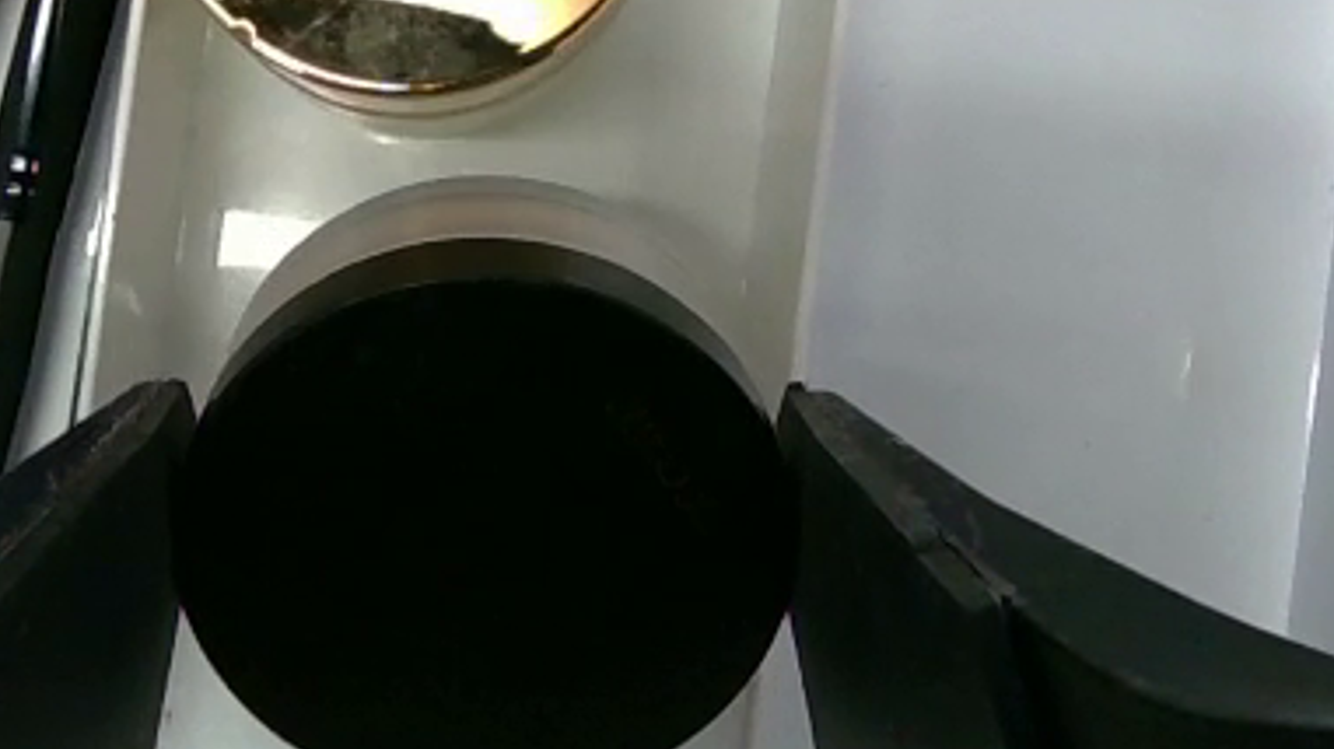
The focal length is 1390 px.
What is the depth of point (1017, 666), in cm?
7.8
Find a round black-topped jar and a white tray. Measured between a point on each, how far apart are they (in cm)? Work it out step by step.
Round black-topped jar: pixel (488, 516), depth ≈ 12.6 cm
White tray: pixel (1097, 71), depth ≈ 18.9 cm
Gap in the image plane ≈ 9.7 cm
Depth gap = 18.9 - 12.6 = 6.3 cm
Distance = √(gap in the image plane² + depth gap²) = √(9.7² + 6.3²) = 11.6 cm
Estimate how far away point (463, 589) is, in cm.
12.8
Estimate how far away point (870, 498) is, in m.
0.108
